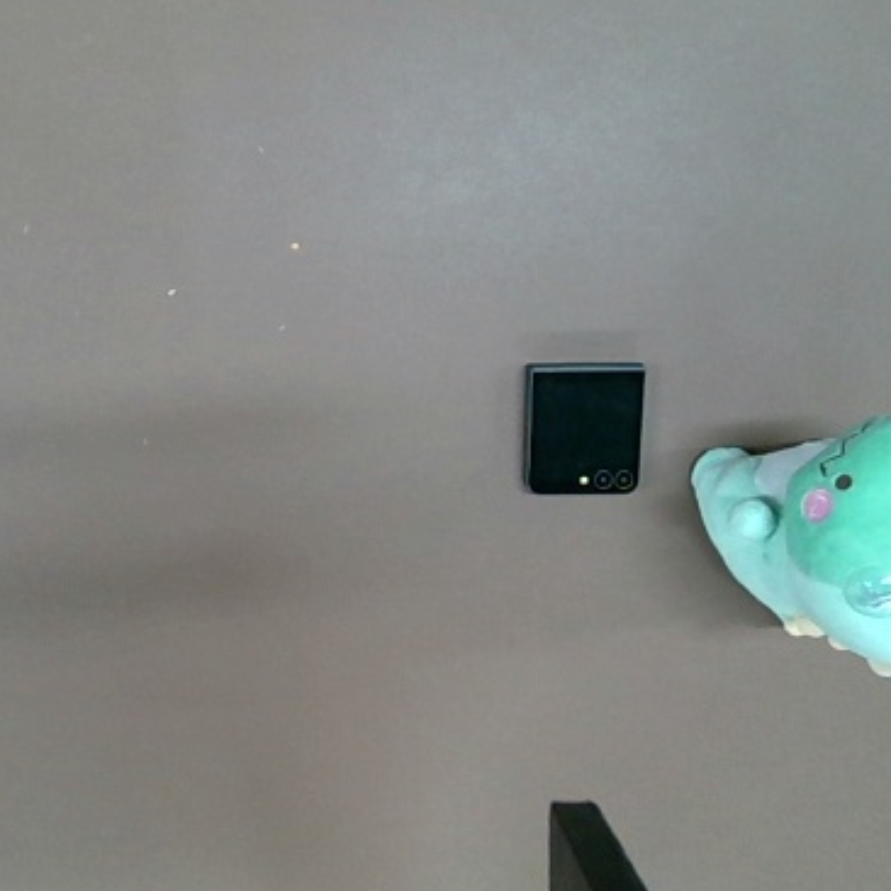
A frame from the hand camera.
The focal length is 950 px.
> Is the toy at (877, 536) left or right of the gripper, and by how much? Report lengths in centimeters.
right: 27.2
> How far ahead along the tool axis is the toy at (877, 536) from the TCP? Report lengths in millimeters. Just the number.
282
